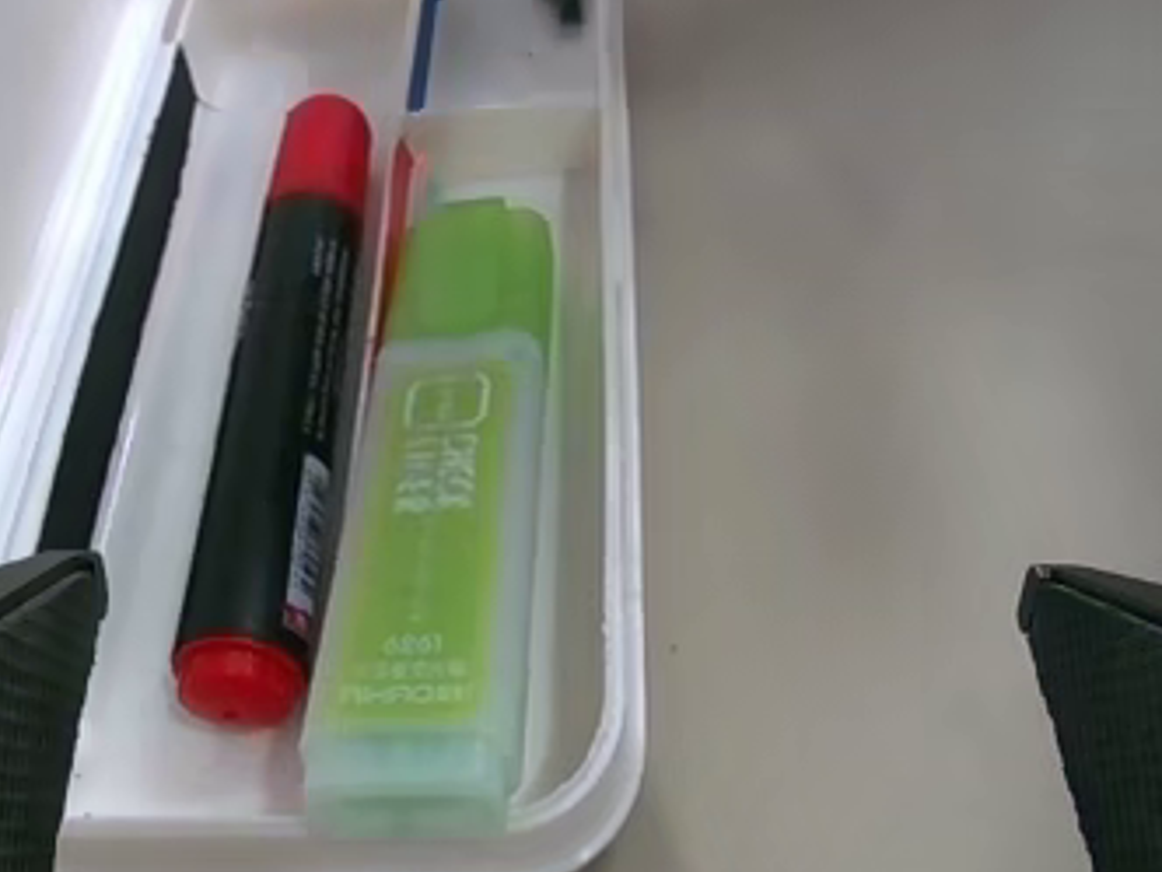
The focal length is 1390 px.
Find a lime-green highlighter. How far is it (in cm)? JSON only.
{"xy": [418, 702], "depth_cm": 16.7}
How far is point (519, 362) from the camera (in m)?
0.21
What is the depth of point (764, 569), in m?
0.20
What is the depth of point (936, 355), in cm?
21.5
